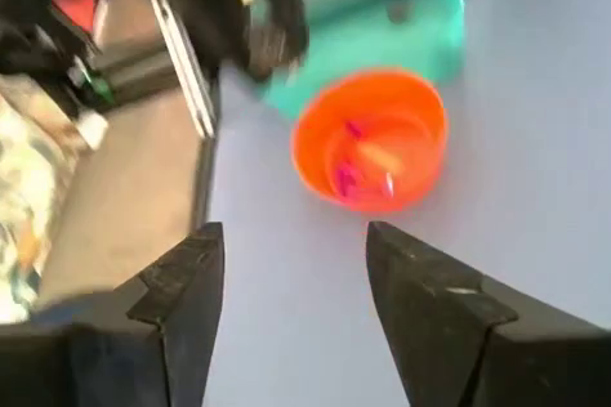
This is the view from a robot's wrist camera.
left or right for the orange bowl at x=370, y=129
right

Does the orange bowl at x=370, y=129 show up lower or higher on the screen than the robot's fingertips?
higher

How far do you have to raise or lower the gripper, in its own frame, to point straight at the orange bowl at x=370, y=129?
1.4 inches down

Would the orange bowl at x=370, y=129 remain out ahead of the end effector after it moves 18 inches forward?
no

